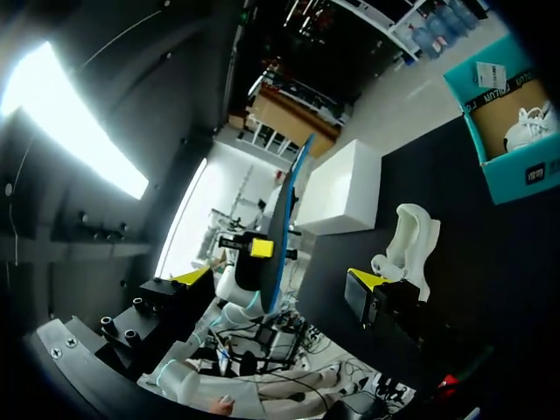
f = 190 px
how far pixel 304,105 from pixel 271,138
A) 170 cm
B) 346 cm
A)

what depth is pixel 313,169 at
A) 1572 cm
B) 781 cm
C) 388 cm
C)

Tell me how far into the scene pixel 339,354 sits, measured from the camera.
A) 115 cm
B) 187 cm
A)

Is pixel 304,105 in front of pixel 271,138, as seen from the camera?
A) Yes
B) No
A)

Compute the depth of pixel 189,148 in camera coordinates.
A) 463 cm
B) 785 cm
A)

How far away does pixel 356,228 sit from the point where this was shot?
A) 121 cm
B) 32 cm
C) 62 cm
D) 16 cm
C)

For this image, determine the depth of pixel 299,279.
A) 511 cm
B) 253 cm
B)

